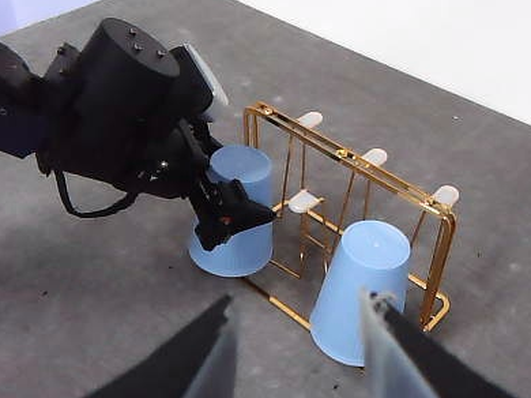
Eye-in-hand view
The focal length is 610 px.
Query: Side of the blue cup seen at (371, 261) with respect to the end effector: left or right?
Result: right
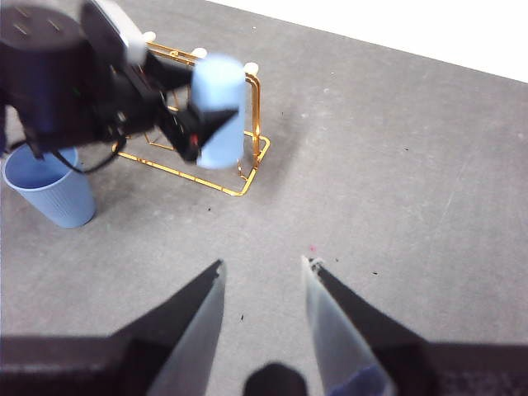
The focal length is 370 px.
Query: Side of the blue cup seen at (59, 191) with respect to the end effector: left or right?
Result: left
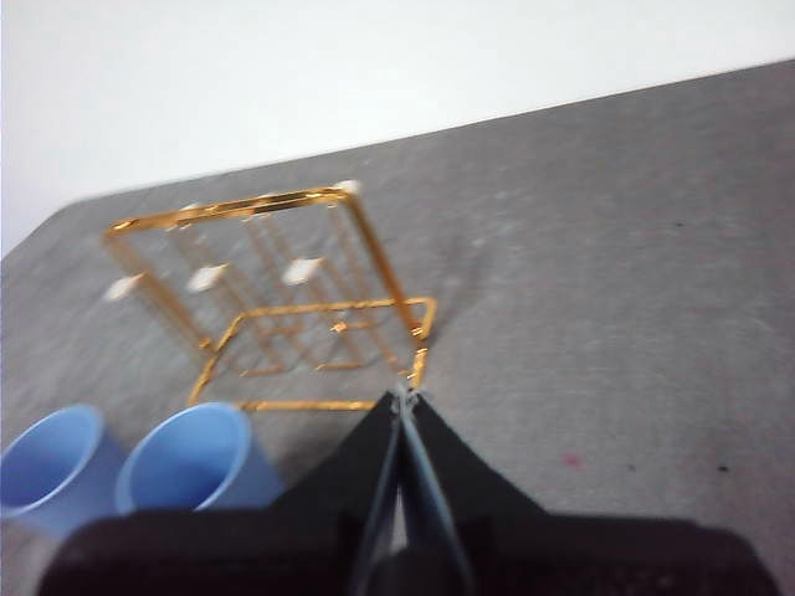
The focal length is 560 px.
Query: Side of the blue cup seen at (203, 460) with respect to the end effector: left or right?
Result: left
